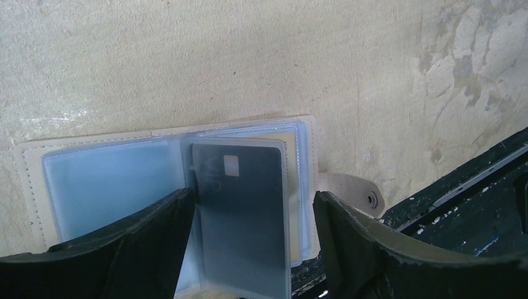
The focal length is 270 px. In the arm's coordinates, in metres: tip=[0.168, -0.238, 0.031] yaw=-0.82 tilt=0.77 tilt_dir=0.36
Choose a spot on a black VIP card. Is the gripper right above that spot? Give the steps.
Black VIP card: pixel (239, 169)
Going straight down, the gripper lands at: (253, 195)
Error right in the picture ≈ -0.010 m
Error up in the picture ≈ 0.017 m
Picture right, in the arm's axes = (cos(yaw), sin(yaw)) = (cos(-0.82), sin(-0.82)) = (0.682, -0.731)
Picture up, in the arm's axes = (-sin(yaw), cos(yaw)) = (0.731, 0.682)
Move = error right × picture right + error up × picture up = -0.010 × (0.682, -0.731) + 0.017 × (0.731, 0.682) = (0.006, 0.019) m
New position = tip + move = (0.168, -0.238) + (0.006, 0.019) = (0.174, -0.219) m
Length of the move = √(0.006² + 0.019²) = 0.01992 m
Lined up (within 0.02 m)? 0.01992 < 0.02, so yes
